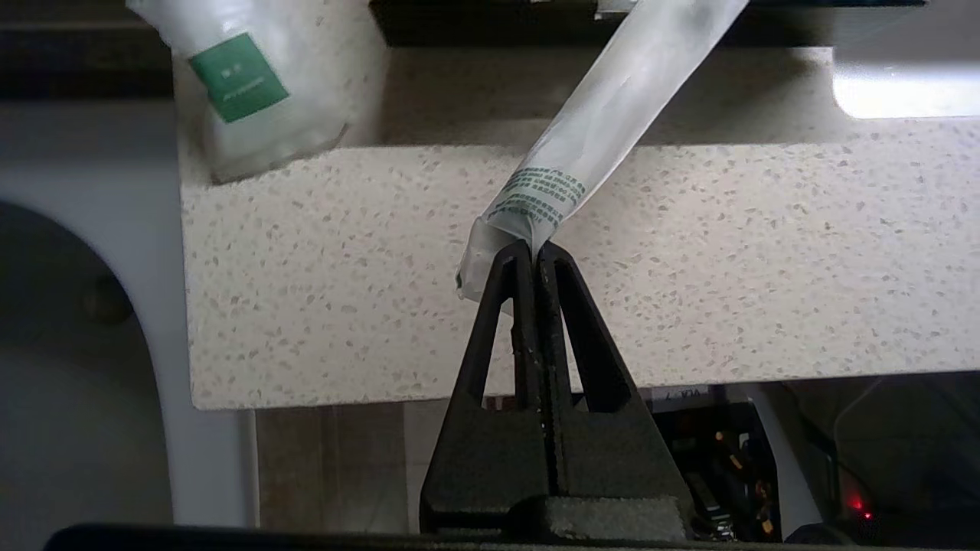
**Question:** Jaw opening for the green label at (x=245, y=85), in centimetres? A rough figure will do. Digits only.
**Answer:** 3

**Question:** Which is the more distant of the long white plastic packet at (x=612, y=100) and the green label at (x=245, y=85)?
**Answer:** green label

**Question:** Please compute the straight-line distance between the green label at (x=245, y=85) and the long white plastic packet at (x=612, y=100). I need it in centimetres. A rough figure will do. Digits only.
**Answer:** 15

